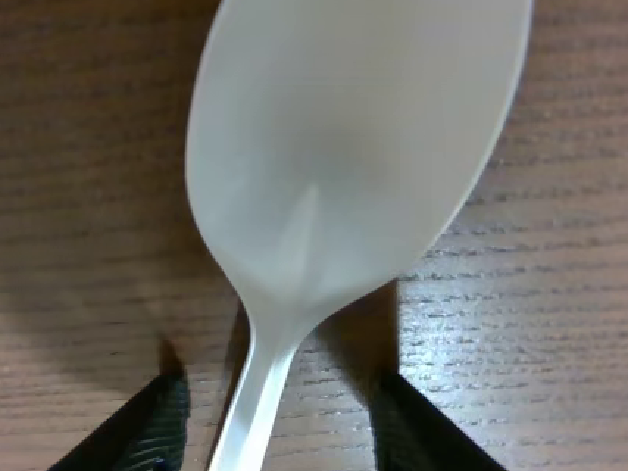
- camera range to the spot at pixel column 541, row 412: 4.1 in.
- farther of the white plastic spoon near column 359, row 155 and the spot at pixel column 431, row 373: The spot at pixel column 431, row 373.
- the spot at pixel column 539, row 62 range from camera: 2.7 in.
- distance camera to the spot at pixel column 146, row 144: 2.7 in.
